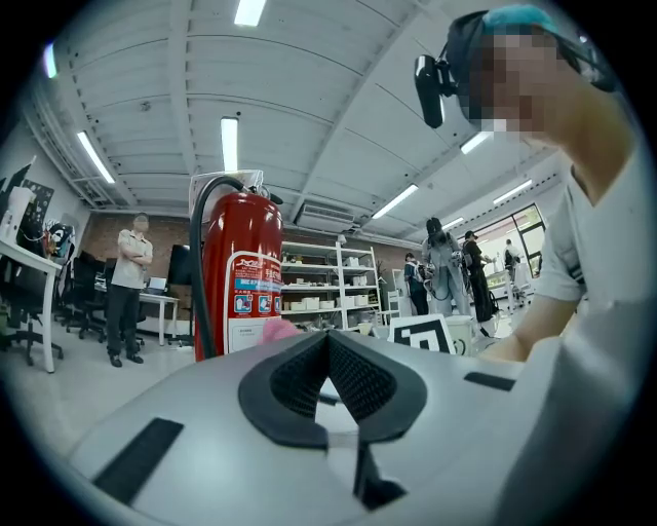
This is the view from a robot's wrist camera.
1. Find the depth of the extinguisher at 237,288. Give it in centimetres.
16.8 centimetres
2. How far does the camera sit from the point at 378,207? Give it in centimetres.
376.7 centimetres
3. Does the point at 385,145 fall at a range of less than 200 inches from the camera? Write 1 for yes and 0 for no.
1
